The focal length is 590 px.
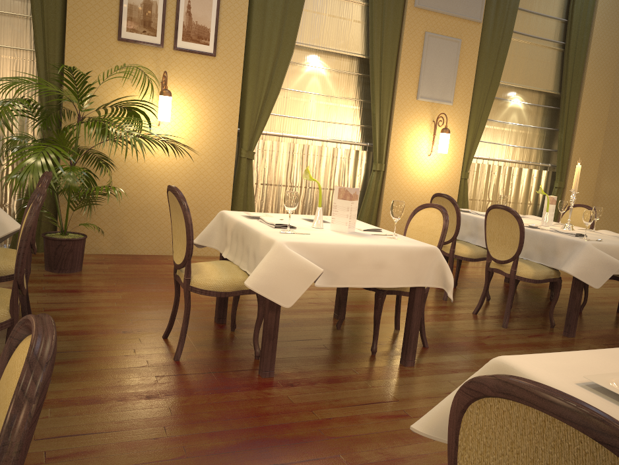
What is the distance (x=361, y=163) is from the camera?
22.6ft

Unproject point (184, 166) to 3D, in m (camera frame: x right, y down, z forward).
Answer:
(-1.25, -0.66, 5.87)

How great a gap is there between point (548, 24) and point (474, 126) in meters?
1.79

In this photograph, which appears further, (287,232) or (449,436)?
(287,232)

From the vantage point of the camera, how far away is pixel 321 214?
361 cm

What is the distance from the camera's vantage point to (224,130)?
5.97 m

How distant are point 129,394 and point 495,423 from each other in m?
2.24

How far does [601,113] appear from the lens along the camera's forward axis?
8.08m

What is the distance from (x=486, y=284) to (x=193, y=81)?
3364 mm

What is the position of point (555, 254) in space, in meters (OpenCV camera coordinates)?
(1.96, 0.18, 4.65)

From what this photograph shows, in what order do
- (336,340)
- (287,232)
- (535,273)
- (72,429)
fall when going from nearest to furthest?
(72,429) → (287,232) → (336,340) → (535,273)

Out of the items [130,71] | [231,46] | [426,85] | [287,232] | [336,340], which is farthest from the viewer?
[426,85]

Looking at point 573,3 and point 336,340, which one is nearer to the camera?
point 336,340

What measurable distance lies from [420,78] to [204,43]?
8.35 feet

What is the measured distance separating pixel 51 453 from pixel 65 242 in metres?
2.84

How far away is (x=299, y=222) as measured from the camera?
3798mm

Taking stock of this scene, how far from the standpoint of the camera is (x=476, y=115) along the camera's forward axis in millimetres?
7236

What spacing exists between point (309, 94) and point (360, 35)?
2.85ft

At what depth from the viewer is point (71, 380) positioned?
2882 mm

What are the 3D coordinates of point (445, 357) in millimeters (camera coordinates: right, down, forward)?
(880, 807, 3764)

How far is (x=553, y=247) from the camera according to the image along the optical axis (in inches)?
183

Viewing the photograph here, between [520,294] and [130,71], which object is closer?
[130,71]

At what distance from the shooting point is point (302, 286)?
298 centimetres
